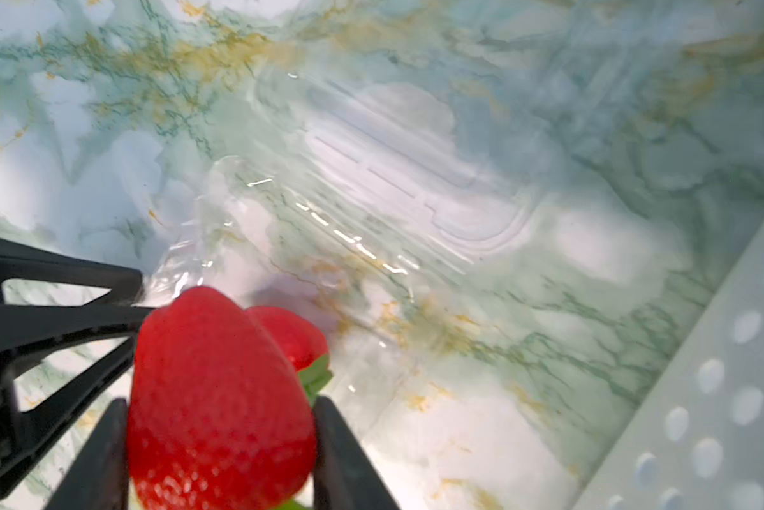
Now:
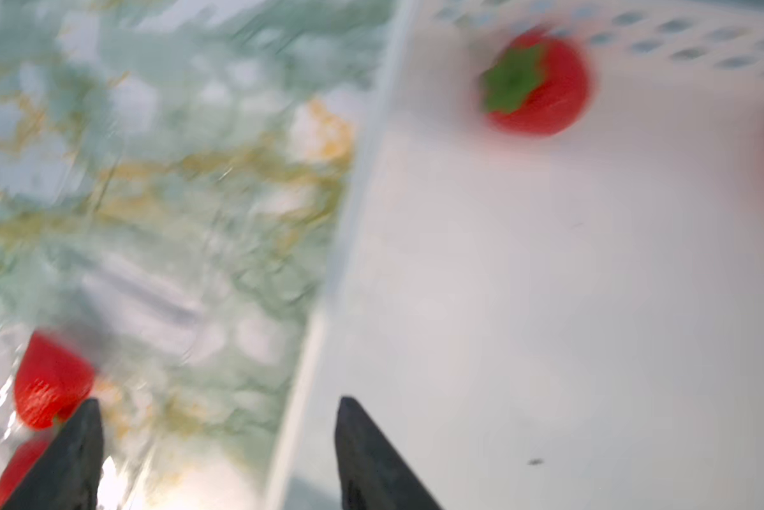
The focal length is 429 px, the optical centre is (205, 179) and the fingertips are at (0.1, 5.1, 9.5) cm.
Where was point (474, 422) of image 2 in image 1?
out of view
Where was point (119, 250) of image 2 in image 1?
[368, 91]
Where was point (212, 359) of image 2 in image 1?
[504, 258]
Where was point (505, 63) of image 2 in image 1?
out of view
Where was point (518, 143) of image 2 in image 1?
out of view
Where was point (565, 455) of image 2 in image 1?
out of view
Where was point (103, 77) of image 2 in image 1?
out of view
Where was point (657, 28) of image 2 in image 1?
out of view
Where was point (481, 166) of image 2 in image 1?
out of view
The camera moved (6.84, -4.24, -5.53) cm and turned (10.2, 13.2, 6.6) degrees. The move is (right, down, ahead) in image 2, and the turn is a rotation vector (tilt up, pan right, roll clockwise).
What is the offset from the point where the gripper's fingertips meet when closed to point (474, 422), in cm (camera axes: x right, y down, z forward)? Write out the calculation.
Match in image 1: out of view, so can't triangulate
Depth by eye ≈ 19.1 cm
Right of the camera ≈ 12.0 cm
Down from the camera ≈ 10.1 cm
From the fingertips = (right, down, depth) − fingertips = (12.0, 10.1, 19.1) − (0.1, 5.1, 9.5) = (11.9, 5.0, 9.6) cm
Would closing now pinch that exact spot? no
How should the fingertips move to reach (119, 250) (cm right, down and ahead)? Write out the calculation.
Match in image 1: (368, 91)
Lens distortion: small
Corrected for the turn = (368, 91) rotated by (-10.2, -13.2, -6.6) degrees = (254, 160)
Shift in x = 254 − 119 = 135 px
Pixels from centre = 254 − 205 = 49 px
Depth = (focal length × move right − pixels from centre × move ahead) ÷ shift = (429 × 6.84 − 49 × (-5.53)) ÷ 135 = (2934.36 − (-270.97)) ÷ 135 = 3205.33 ÷ 135 = 23.7 cm
Right of the camera ≈ -4.8 cm
Down from the camera ≈ 3.7 cm
From the fingertips = (right, down, depth) − fingertips = (-4.8, 3.7, 23.7) − (0.1, 5.1, 9.5) = (-4.9, -1.4, 14.2) cm
Would closing now pinch that exact spot? no
